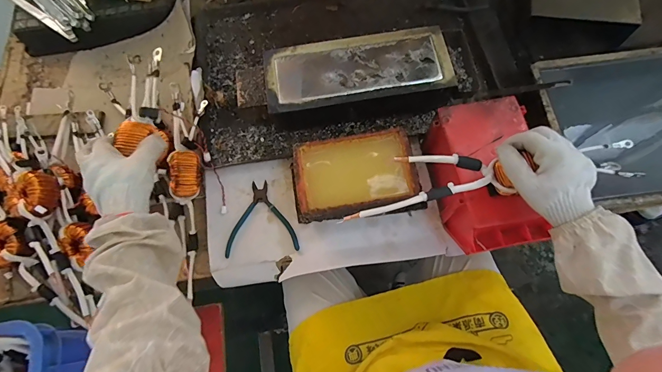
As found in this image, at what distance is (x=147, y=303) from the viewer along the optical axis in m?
0.365

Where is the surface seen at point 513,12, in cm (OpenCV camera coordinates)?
(43.0, -40.6, 77.7)

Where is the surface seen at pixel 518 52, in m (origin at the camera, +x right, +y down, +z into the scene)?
(0.417, -0.296, 0.736)

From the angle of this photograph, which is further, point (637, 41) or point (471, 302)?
point (637, 41)

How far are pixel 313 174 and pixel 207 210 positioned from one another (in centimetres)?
21.6

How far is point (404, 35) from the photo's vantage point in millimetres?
644

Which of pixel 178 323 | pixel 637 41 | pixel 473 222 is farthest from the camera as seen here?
pixel 637 41

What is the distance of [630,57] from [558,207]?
46.1 cm

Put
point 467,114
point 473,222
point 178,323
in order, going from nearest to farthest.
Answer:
point 178,323 → point 473,222 → point 467,114

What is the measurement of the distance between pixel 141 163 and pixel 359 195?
0.317 m

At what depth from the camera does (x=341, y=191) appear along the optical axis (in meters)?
0.570

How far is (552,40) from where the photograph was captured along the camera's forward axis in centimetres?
76.7

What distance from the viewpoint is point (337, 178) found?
57.8cm

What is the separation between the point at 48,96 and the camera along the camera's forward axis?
765mm

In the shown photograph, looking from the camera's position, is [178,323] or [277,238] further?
[277,238]

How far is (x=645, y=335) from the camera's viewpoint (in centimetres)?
33.8

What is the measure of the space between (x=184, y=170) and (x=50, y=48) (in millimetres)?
529

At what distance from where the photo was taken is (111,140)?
477 mm

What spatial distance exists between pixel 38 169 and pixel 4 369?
13.02 inches

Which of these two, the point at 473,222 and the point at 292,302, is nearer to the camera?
the point at 473,222

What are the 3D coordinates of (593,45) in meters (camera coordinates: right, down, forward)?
(0.576, -0.308, 0.720)

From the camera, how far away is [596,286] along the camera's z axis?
357 mm

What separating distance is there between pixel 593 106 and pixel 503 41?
0.234m
